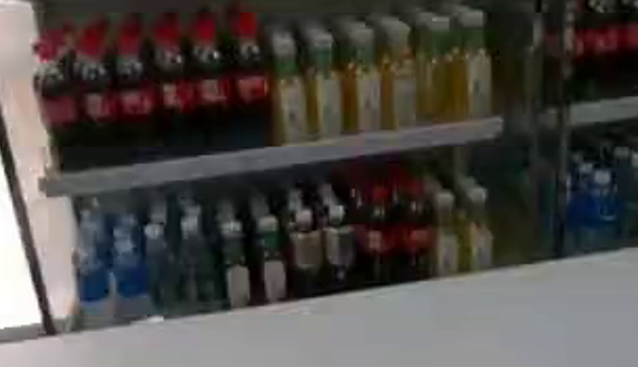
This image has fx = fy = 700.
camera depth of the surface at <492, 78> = 1.40 metres
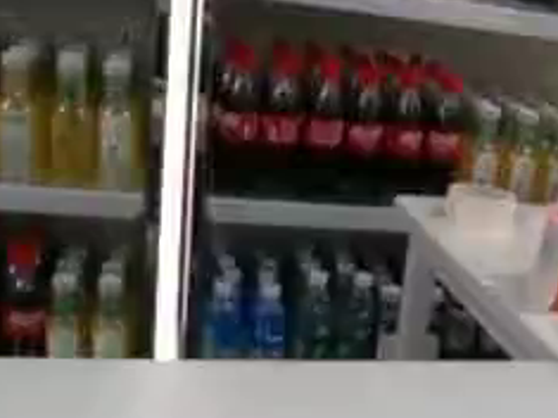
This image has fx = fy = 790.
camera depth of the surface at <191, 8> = 1.14 metres
